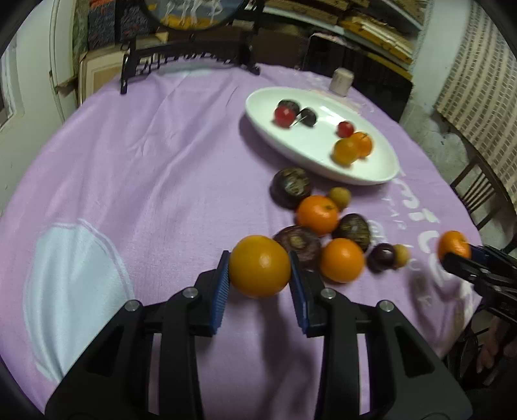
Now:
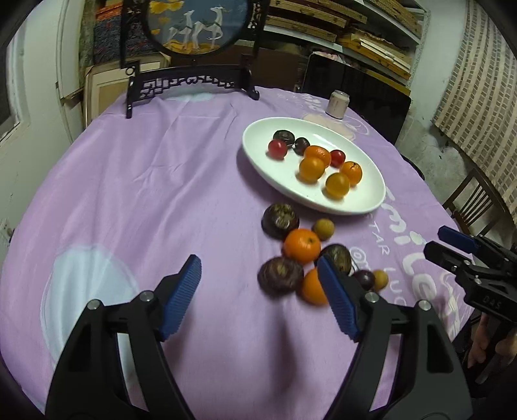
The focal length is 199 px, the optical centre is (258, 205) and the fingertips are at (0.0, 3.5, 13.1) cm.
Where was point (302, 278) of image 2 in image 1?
[320, 251]
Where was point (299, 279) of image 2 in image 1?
[317, 253]
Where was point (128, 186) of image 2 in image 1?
[119, 156]
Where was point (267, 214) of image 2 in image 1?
[276, 180]
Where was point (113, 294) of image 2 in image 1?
[97, 275]
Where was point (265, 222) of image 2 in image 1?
[273, 189]
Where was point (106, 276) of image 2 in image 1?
[89, 255]
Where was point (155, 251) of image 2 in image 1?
[146, 224]
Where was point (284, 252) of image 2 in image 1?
[298, 222]
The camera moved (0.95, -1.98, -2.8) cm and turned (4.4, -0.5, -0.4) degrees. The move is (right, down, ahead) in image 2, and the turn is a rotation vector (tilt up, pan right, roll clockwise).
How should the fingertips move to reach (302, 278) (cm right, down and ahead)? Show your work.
In image 1: (320, 251)
Lens distortion: small
Corrected for the turn = (320, 251) rotated by (-4.4, 0.5, 0.4) degrees = (323, 268)
Parallax in x = 323 - 302 = 21 px
Pixels from centre = 323 - 258 = 65 px
Depth = (focal length · move right - pixels from centre · move ahead) / parallax = (199 · 0.95 - 65 · (-2.8)) / 21 = (189.05 - (-182)) / 21 = 371.05 / 21 = 17.7 cm
Right of the camera ≈ 4.2 cm
Down from the camera ≈ 6.9 cm
From the fingertips = (right, down, depth) - fingertips = (4.2, 6.9, 17.7) - (0.0, 3.5, 13.1) = (4.2, 3.4, 4.6) cm
Between the fingers? no
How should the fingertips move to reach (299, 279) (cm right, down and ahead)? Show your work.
In image 1: (317, 253)
Lens distortion: small
Corrected for the turn = (317, 253) rotated by (-4.4, 0.5, 0.4) degrees = (320, 270)
Parallax in x = 320 - 299 = 21 px
Pixels from centre = 320 - 258 = 62 px
Depth = (focal length · move right - pixels from centre · move ahead) / parallax = (199 · 0.95 - 62 · (-2.8)) / 21 = (189.05 - (-173.6)) / 21 = 362.65 / 21 = 17.3 cm
Right of the camera ≈ 3.8 cm
Down from the camera ≈ 6.9 cm
From the fingertips = (right, down, depth) - fingertips = (3.8, 6.9, 17.3) - (0.0, 3.5, 13.1) = (3.8, 3.4, 4.2) cm
Between the fingers? no
